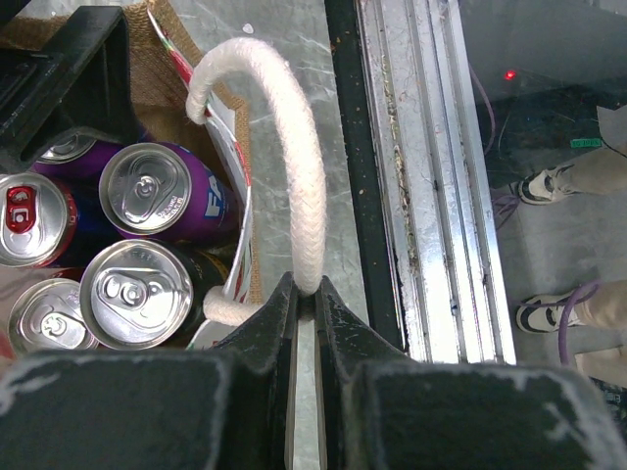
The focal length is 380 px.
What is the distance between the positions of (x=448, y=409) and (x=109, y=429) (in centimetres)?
3.0

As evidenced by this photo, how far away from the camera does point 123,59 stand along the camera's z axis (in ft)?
0.64

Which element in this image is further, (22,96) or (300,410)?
(300,410)

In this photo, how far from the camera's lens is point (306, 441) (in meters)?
0.32

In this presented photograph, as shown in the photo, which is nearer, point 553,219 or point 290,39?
point 290,39

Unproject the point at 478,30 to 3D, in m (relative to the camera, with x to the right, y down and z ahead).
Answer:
(0.328, -0.409, 0.750)

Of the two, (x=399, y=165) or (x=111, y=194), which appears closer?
(x=111, y=194)

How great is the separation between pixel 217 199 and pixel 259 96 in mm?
138

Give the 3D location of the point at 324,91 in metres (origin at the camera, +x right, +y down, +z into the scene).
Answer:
(0.011, -0.131, 0.343)

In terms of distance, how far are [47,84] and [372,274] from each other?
0.873 ft

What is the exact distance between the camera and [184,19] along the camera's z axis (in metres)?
0.35

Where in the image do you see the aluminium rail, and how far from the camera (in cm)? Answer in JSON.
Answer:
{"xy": [431, 176], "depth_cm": 33.7}

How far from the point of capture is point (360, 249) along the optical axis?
0.34 meters

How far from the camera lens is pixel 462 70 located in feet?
1.12

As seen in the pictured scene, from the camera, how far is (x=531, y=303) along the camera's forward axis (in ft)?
3.61

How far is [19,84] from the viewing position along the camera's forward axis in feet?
0.45

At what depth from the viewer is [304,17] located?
1.147 feet

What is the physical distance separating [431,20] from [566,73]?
0.58 meters
